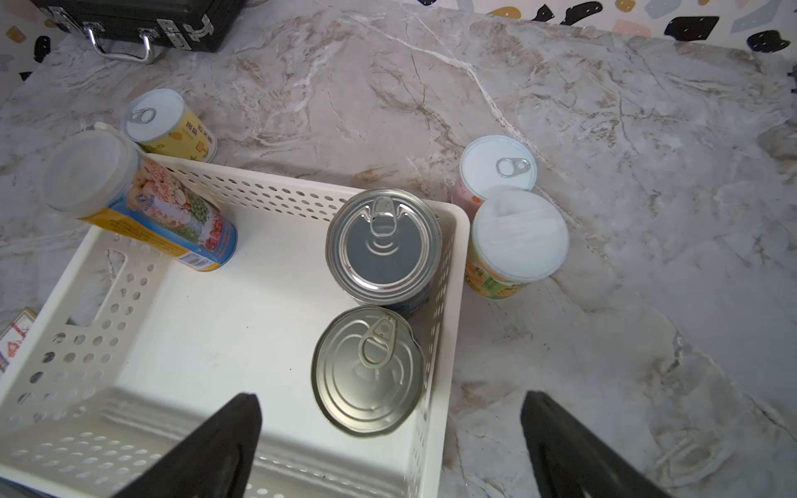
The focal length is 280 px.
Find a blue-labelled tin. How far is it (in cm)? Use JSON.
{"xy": [383, 241], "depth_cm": 20.8}
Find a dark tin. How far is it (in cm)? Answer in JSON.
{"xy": [366, 371], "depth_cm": 18.0}
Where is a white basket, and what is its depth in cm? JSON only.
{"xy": [448, 301], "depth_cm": 21.6}
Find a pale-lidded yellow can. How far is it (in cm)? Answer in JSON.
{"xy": [142, 202], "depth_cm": 21.7}
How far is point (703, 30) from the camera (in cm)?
40.6
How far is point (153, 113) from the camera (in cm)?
33.0
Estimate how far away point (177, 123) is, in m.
0.325
